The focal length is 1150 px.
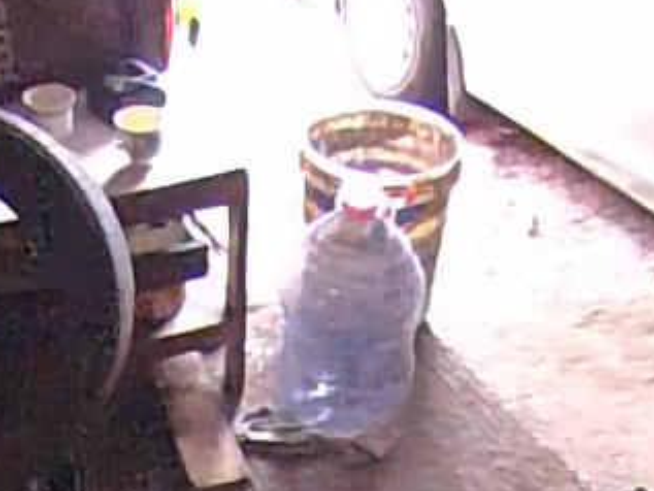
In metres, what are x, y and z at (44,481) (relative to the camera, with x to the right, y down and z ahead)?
(-0.424, 0.354, 1.698)

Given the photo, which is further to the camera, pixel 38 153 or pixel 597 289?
pixel 597 289

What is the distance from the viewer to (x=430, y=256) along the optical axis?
2.182 m

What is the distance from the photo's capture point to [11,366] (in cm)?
166.6

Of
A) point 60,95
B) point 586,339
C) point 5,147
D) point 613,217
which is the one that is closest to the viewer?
point 5,147

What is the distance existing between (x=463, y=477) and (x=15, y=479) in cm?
69.5

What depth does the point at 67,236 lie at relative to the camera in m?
1.581

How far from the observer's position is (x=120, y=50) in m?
1.906

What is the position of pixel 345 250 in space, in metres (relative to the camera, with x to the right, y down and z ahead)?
(0.030, 0.009, 1.887)

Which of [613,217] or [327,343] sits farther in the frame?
[613,217]

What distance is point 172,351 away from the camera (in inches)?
73.75

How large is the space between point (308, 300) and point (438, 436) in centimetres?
31.6

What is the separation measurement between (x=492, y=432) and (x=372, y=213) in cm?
42.6

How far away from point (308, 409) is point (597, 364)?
0.662 m

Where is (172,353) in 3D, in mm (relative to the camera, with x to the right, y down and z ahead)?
(-254, 178, 1877)

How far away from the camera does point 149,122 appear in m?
1.709

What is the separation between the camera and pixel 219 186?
1.828 m

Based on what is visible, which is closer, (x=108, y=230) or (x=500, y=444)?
(x=108, y=230)

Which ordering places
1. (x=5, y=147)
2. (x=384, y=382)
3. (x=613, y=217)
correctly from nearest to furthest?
(x=5, y=147), (x=384, y=382), (x=613, y=217)

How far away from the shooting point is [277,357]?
80.38 inches

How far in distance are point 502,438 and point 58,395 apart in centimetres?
73.6

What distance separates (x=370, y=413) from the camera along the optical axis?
6.244 feet

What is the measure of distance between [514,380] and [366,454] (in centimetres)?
45.7
